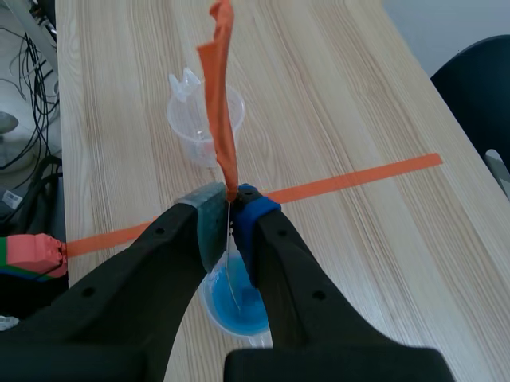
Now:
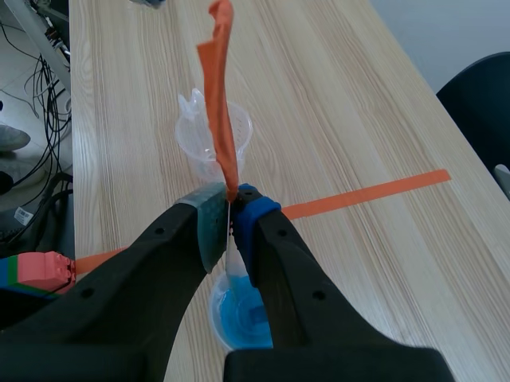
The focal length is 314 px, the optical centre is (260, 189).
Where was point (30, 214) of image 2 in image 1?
[19, 197]
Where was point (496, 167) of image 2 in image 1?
[487, 152]
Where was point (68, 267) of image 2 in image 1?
[59, 249]
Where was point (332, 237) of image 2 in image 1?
[324, 220]
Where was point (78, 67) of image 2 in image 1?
[65, 46]
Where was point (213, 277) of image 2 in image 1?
hidden
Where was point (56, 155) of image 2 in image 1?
[45, 139]
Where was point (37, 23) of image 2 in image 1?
[21, 0]
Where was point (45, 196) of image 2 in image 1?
[34, 180]
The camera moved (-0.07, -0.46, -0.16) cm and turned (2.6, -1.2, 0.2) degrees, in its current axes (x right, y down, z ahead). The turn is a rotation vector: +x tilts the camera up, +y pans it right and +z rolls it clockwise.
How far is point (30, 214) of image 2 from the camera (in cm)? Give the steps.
Same point in image 1: (19, 197)
Lens distortion: small
With the camera's turn undone = (19, 197) rotated by (-2.6, 1.2, -0.2) degrees = (29, 212)
Parallax in y = 212 - 214 = -2 px, too small to triangulate
Depth ≈ 61.3 cm
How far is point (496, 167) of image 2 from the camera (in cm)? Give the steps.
Same point in image 1: (487, 152)
Lens distortion: too large to triangulate
Depth ≈ 51.8 cm
